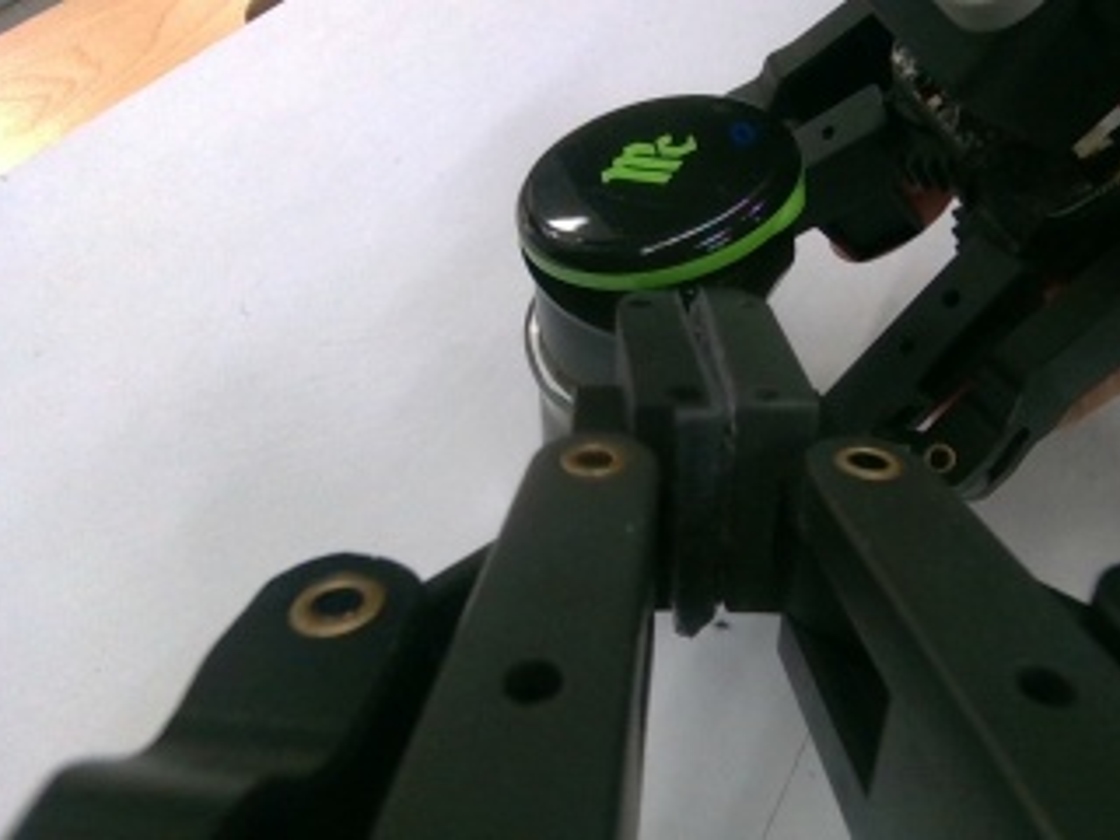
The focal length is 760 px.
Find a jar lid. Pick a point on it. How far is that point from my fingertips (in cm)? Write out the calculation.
Where the fingertips would meet: pixel (670, 387), depth ≈ 10.8 cm
Jar lid: pixel (666, 187), depth ≈ 11.0 cm
Forward = object depth - fingertip depth = 11.0 - 10.8 = 0.2 cm
Right of the fingertips ≈ 0.0 cm
Down from the fingertips ≈ -2.9 cm
Total distance = √(forward² + right² + down²) = √(0.2² + 0.0² + (-2.9)²) = 2.9 cm
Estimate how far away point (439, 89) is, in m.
0.28
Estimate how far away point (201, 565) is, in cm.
18.6
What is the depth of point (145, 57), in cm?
30.9
